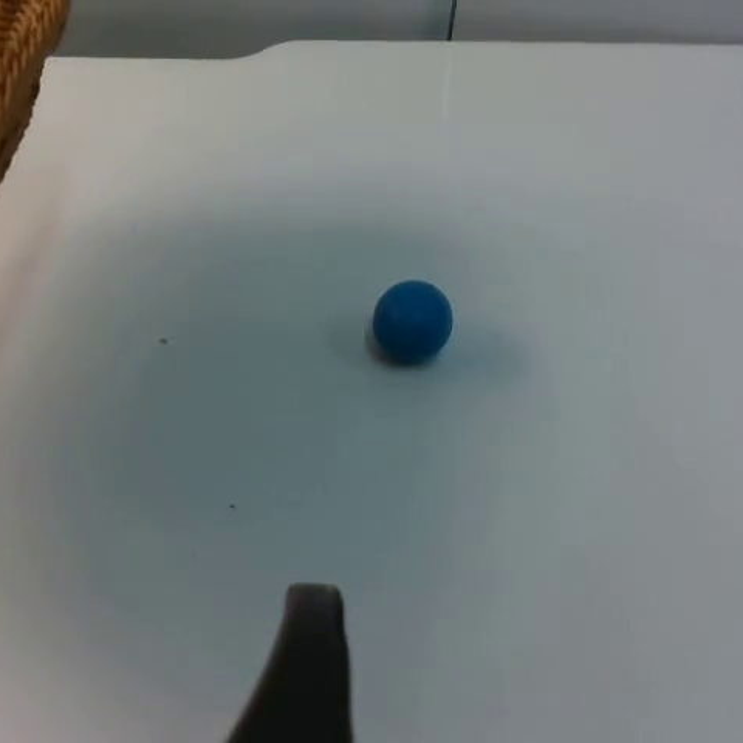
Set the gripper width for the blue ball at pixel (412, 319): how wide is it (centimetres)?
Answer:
Approximately 4.3 cm
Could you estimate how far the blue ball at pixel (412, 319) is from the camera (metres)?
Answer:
Approximately 0.495 m
